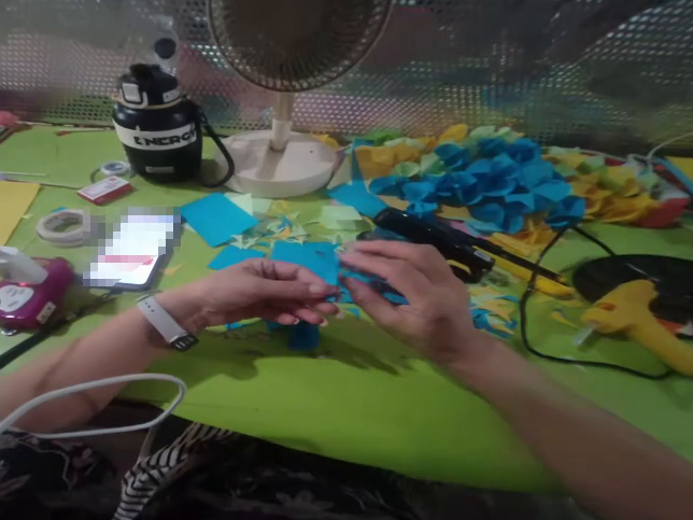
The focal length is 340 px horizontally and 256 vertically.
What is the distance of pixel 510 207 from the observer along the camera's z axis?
1.697ft

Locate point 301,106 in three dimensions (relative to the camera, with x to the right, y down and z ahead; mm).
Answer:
(-97, -412, 726)

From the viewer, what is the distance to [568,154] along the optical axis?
23.80 inches

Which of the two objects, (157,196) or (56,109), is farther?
(56,109)

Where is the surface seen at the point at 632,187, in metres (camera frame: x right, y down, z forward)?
(0.364, -0.122, 0.602)

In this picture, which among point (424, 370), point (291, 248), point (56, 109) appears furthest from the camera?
point (56, 109)

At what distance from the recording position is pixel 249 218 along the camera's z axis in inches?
16.90

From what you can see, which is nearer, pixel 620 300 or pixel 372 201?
pixel 620 300

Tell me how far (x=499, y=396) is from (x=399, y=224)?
0.813 feet

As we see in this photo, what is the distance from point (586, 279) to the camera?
497 mm

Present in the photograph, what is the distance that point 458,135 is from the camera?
2.046ft

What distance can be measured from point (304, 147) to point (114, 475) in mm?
595

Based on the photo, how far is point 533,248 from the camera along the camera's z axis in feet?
1.70

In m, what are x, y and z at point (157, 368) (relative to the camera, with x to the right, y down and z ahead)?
(-0.170, 0.132, 0.266)

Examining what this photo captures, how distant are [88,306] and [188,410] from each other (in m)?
0.18

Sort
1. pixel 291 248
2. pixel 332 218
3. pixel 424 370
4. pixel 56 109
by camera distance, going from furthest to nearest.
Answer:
pixel 56 109
pixel 332 218
pixel 291 248
pixel 424 370

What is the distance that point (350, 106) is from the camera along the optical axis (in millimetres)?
735

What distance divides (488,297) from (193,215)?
382mm

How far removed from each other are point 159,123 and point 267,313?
1.184 feet

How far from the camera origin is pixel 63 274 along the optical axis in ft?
0.95

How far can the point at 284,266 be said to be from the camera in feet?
0.93

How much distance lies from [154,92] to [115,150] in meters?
0.23
